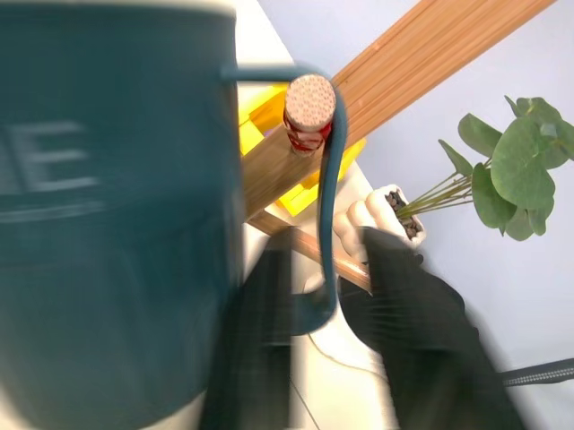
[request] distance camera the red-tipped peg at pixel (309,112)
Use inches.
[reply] Roughly 2.6 in.
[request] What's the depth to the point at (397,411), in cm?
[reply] That's 6.8 cm.
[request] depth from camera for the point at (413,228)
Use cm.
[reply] It's 44.4 cm away.
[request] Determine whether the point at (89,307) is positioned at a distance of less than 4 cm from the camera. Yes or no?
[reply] No
